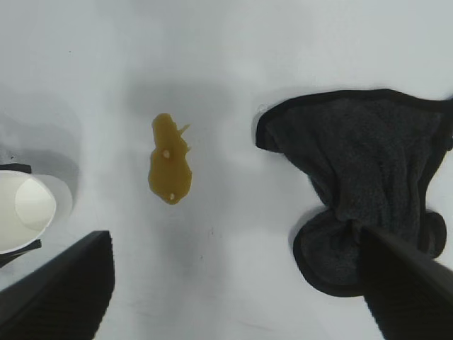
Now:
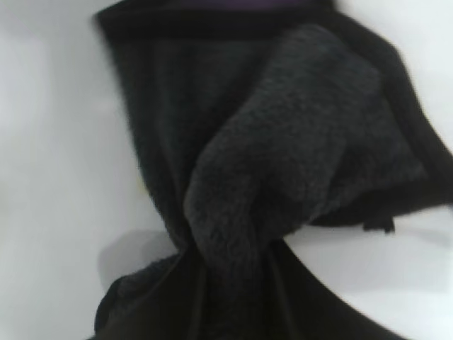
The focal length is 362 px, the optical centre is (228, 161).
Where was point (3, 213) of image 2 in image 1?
[85, 199]
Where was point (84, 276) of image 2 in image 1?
[119, 223]
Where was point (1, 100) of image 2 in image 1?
[87, 150]
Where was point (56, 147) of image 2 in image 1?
[108, 167]
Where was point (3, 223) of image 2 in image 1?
[85, 204]
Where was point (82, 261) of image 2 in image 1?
[118, 216]
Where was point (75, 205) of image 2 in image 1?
[116, 192]
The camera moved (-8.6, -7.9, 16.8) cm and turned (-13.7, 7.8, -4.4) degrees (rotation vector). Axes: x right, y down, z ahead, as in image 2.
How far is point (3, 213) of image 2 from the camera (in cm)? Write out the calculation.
In image 1: (85, 199)
Lens distortion: small
With the camera's turn undone = (85, 199) rotated by (13.7, -7.8, 4.4) degrees = (24, 98)
Shift in y = 98 − 213 = -115 px
Pixels from centre = 98 − 161 = -63 px
Depth = (focal length × move down − pixels from centre × move ahead) ÷ shift = (362 × (-7.9) − (-63) × 16.8) ÷ (-115) = (-2859.8 − (-1058.4)) ÷ (-115) = -1801.4 ÷ (-115) = 15.7 cm
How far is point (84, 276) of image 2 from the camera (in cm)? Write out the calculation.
In image 1: (119, 223)
Lens distortion: small
With the camera's turn undone = (119, 223) rotated by (13.7, -7.8, 4.4) degrees = (62, 126)
Shift in y = 126 − 276 = -150 px
Pixels from centre = 126 − 161 = -35 px
Depth = (focal length × move down − pixels from centre × move ahead) ÷ shift = (362 × (-7.9) − (-35) × 16.8) ÷ (-150) = (-2859.8 − (-588)) ÷ (-150) = -2271.8 ÷ (-150) = 15.1 cm
